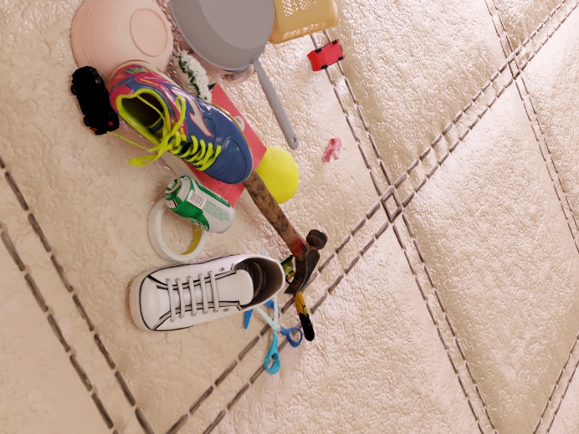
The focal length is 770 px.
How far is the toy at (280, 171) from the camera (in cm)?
122.9
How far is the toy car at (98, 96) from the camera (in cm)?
100.8
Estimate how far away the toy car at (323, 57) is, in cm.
138.5
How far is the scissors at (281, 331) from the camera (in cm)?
119.6
